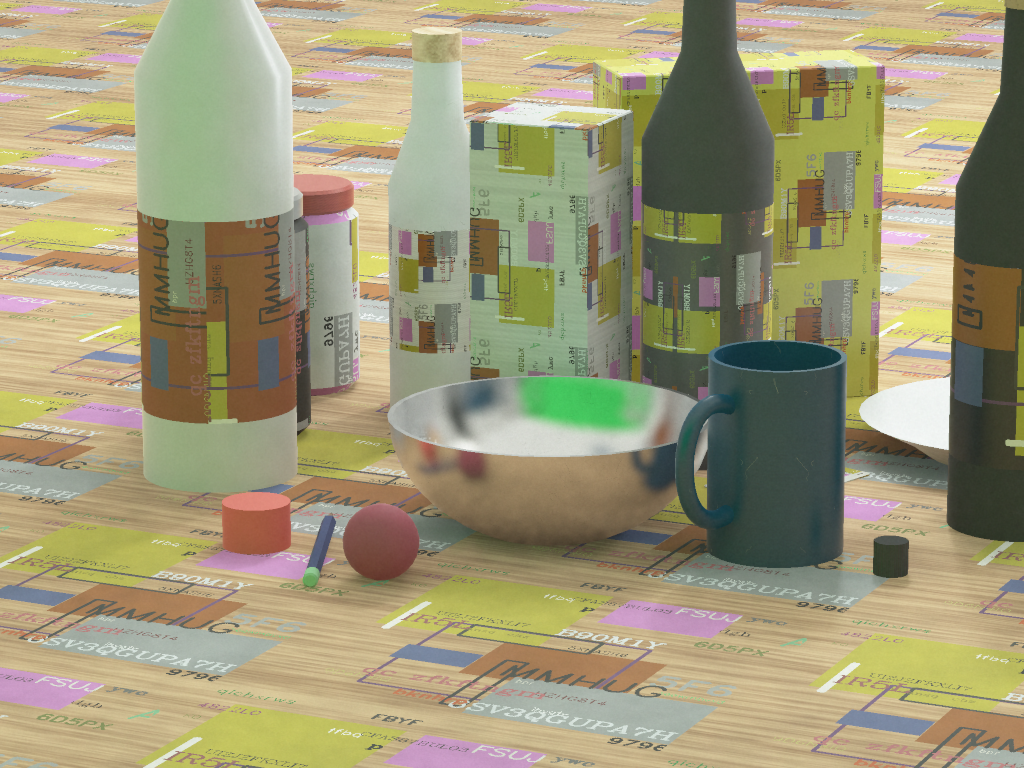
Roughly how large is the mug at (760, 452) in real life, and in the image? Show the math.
True size ≈ 12.6 cm
Edge pixels: (758, 566), (762, 340)
Apparent size = √((762 - 758)² + (566 - 340)²) = 226 px
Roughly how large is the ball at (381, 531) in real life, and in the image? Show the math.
True size ≈ 4.0 cm
Edge pixels: (381, 503), (381, 580)
Apparent size = 580 - 503 = 77 px
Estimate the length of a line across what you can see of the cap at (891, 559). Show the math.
True size ≈ 2.1 cm
Edge pixels: (891, 536), (891, 577)
Apparent size = 577 - 536 = 41 px
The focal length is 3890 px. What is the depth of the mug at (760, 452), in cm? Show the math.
Distance from the camera = focal length × true size / apparent size = 3890 × 12.6 / 226 = 216.9 cm
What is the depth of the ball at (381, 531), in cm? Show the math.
Distance from the camera = focal length × true size / apparent size = 3890 × 4.0 / 77 = 202.1 cm
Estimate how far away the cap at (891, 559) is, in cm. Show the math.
Distance from the camera = focal length × true size / apparent size = 3890 × 2.1 / 41 = 199.2 cm
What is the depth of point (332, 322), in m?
2.39
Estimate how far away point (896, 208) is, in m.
2.97
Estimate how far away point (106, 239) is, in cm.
286.0
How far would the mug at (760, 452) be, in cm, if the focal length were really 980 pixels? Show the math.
Distance from the camera = focal length × true size / apparent size = 980 × 12.6 / 226 = 54.6 cm
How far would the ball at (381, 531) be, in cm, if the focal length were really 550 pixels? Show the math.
Distance from the camera = focal length × true size / apparent size = 550 × 4.0 / 77 = 28.6 cm
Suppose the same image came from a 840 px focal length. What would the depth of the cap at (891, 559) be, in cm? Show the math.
Distance from the camera = focal length × true size / apparent size = 840 × 2.1 / 41 = 43.0 cm
